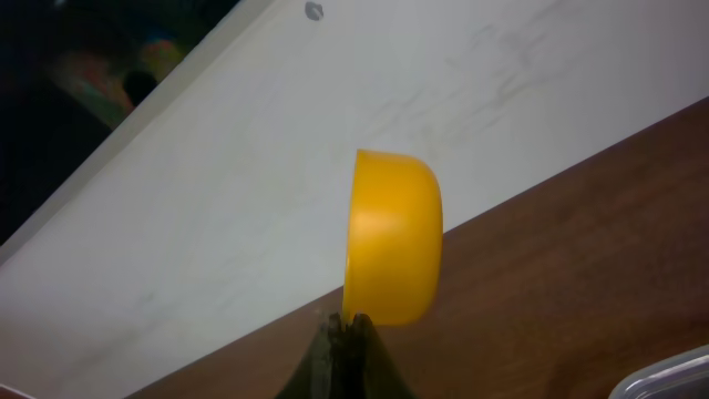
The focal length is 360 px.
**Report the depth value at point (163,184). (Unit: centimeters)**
50.1 centimeters

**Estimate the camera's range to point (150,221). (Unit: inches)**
21.1 inches

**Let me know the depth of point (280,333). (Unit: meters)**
0.606 meters

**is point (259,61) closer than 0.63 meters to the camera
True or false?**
true

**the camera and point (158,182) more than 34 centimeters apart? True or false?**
true

